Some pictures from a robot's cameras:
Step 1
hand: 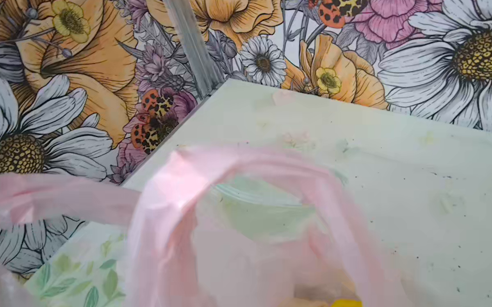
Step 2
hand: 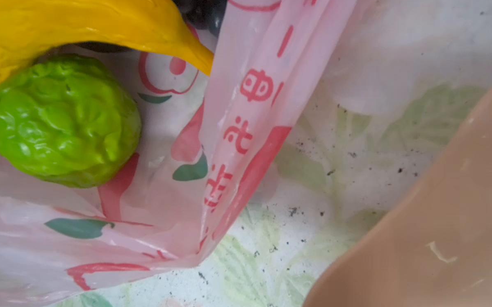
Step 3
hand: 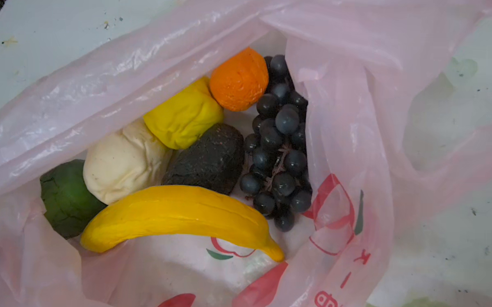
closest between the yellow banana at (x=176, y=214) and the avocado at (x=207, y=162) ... the yellow banana
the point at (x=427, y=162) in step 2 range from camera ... 13.3cm
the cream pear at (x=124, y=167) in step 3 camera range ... 24.0cm
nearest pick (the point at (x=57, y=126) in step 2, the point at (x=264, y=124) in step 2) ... the point at (x=264, y=124) in step 2
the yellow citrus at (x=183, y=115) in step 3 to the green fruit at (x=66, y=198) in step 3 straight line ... 11.9cm
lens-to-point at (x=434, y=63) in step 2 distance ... 13.7cm
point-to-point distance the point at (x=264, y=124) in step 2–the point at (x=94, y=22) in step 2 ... 9.4cm
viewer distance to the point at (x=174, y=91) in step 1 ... 76.7cm
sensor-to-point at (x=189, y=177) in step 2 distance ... 16.4cm
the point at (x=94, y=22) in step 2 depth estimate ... 14.3cm
